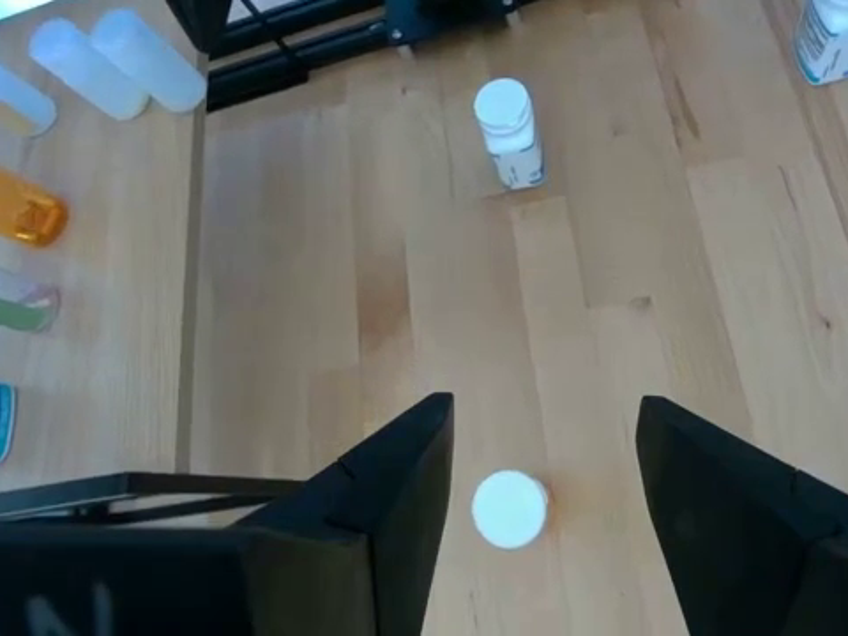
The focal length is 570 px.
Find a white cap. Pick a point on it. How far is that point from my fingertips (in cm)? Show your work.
Where the fingertips would meet: at (549, 423), depth: about 11.0 cm
White cap: at (509, 502), depth: about 34.4 cm
Forward = object depth - fingertip depth = 34.4 - 11.0 = 23.4 cm
Right of the fingertips: about -0.2 cm
Down from the fingertips: about 8.9 cm
Total distance = sqrt(forward^2 + right^2 + down^2) = sqrt(23.4^2 + (-0.2)^2 + 8.9^2) = 25.0 cm
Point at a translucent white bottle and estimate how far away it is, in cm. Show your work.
Pixel: (131, 45)
Edges: (133, 79), (167, 41)
Size in pixels = sqrt((167 - 133)^2 + (79 - 41)^2) = 51 px
Physical size: about 3.2 cm
Depth = focal length * physical size / size in pixels = 570 * 3.2 / 51 = 35.8 cm
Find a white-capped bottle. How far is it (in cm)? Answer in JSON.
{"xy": [838, 25], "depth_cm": 38.9}
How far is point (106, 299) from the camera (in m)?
0.360
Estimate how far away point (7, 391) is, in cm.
35.0
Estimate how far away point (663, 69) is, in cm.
47.8
